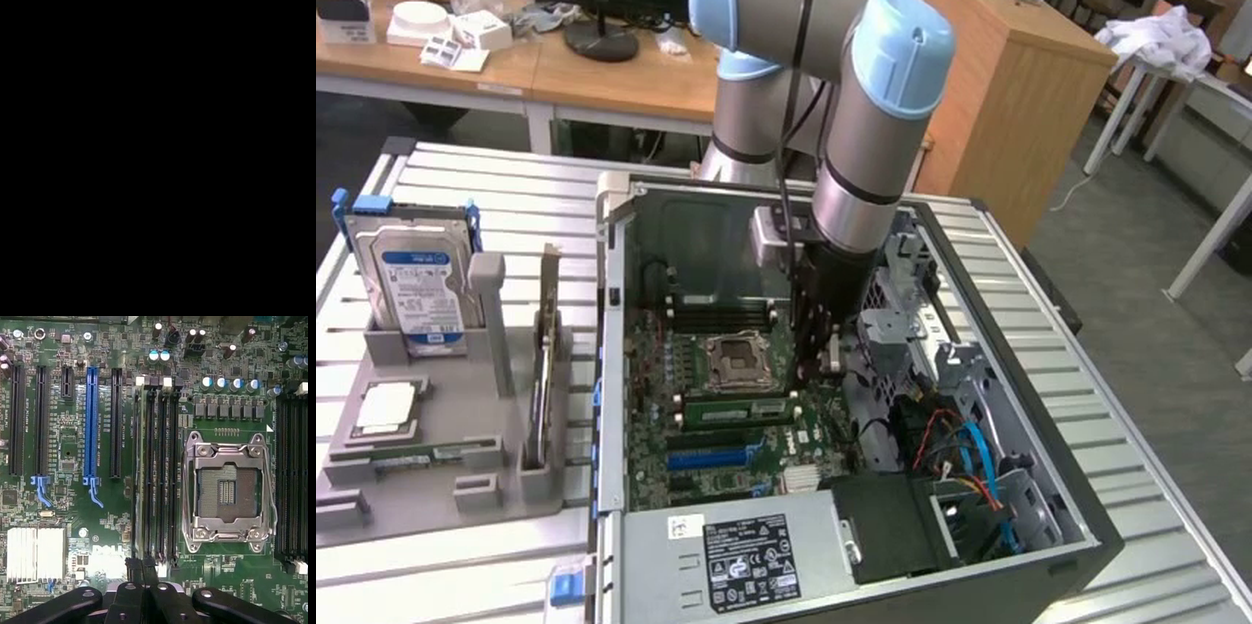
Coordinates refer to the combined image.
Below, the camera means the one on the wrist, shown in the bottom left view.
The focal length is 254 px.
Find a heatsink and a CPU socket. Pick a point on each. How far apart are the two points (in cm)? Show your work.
Heatsink: at (36, 554), depth ≈ 20.3 cm
CPU socket: at (226, 490), depth ≈ 21.6 cm
Offset in the image plane ≈ 16.5 cm
Depth offset = 21.6 − 20.3 = 1.3 cm
Total distance = √(offset in the image plane² + depth offset²) = √(16.5² + 1.3²) = 16.6 cm
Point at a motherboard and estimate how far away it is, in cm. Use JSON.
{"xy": [72, 453], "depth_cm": 21.3}
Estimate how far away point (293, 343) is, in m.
0.224
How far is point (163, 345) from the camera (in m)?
0.218
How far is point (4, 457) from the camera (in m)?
0.210
